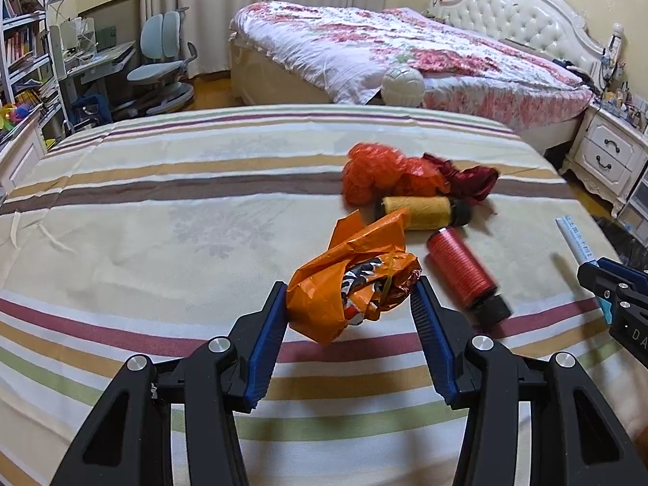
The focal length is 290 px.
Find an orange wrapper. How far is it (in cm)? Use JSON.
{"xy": [365, 274], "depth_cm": 10.6}
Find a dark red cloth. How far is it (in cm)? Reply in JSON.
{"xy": [474, 183], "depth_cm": 22.4}
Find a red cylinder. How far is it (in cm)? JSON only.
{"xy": [464, 274], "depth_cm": 16.1}
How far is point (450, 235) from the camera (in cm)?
17.8
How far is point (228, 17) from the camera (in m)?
2.00
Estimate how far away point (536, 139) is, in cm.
113.5
